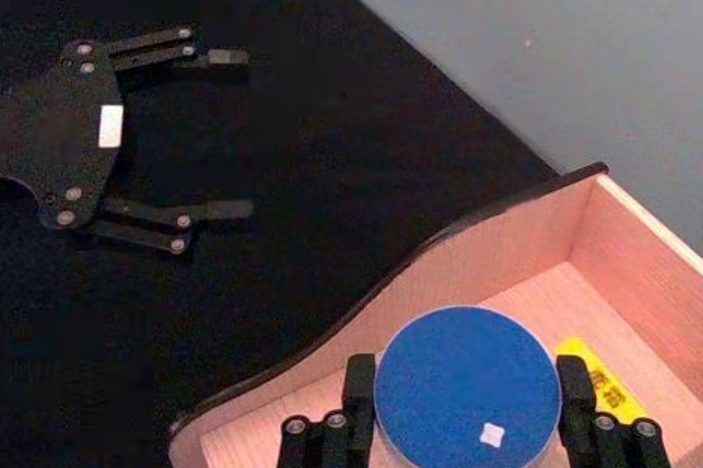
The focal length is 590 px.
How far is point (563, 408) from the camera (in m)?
0.147
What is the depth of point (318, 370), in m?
0.223
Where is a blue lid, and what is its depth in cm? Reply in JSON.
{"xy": [467, 385], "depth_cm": 15.1}
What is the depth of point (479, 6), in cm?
47.3
